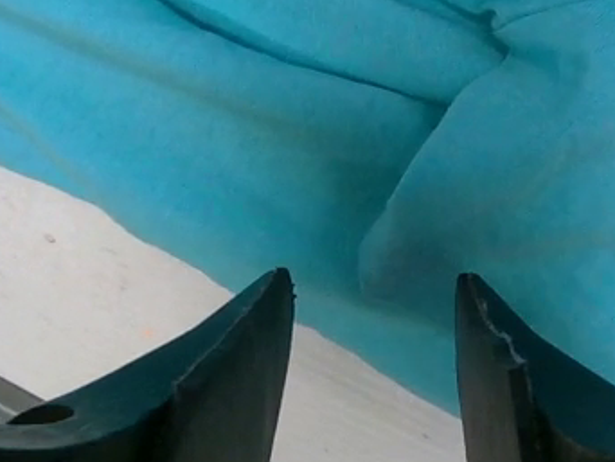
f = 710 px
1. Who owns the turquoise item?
The photo can't show who owns it.
2. Report fingertip-to-turquoise t-shirt at 581,94 range. Reply in plain English.
Straight-line range from the fingertips to the turquoise t-shirt at 581,94: 0.058 m.
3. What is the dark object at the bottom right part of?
Gripper
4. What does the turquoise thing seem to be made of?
Soft fabric
